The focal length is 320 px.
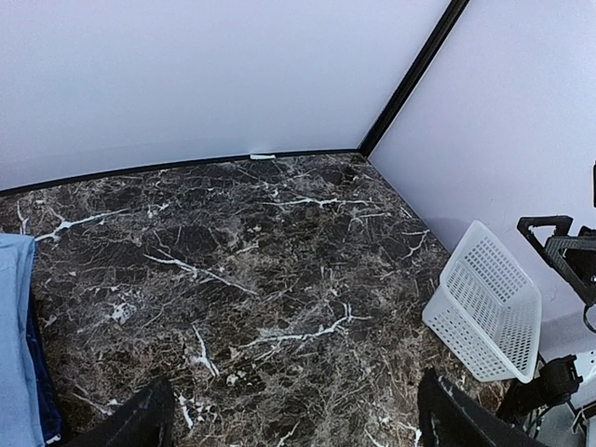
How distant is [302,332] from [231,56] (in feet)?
1.472

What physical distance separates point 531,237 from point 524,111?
463mm

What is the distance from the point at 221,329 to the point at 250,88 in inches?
16.57

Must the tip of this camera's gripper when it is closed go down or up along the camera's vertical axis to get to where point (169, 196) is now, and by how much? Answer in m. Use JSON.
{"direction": "up", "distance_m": 0.100}

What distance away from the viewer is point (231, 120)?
58.9cm

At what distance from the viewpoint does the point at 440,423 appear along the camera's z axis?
0.075 metres

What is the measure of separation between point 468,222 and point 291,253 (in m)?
0.517

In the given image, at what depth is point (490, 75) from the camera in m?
0.616

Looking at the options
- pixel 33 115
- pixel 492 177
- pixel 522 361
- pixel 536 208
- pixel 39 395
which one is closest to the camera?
pixel 39 395

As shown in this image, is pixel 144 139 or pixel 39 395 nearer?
pixel 39 395

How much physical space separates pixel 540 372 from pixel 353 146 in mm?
765

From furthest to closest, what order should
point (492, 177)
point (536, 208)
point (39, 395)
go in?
point (492, 177), point (536, 208), point (39, 395)

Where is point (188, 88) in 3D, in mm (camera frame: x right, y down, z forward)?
(-168, -227, 480)

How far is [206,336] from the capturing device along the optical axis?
0.376 m

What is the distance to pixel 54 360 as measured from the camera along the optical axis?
27.0cm

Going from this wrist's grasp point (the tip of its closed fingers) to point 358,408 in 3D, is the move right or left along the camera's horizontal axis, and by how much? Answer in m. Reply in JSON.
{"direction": "right", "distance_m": 0.092}

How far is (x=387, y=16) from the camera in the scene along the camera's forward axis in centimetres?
57.0

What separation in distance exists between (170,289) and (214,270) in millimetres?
72

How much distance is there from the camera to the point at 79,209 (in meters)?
0.411

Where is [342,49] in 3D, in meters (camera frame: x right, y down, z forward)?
(0.109, -0.364, 0.592)

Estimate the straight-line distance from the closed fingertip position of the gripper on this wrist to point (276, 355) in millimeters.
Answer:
325

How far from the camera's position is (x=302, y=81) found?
610 mm

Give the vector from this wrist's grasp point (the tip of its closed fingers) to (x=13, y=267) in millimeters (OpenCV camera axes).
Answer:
(-246, -16, 114)

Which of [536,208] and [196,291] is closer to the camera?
[196,291]

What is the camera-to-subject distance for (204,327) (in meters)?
0.383

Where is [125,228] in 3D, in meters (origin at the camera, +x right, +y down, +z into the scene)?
(-0.241, 0.006, 0.427)

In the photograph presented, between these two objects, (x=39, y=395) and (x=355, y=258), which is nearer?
(x=39, y=395)
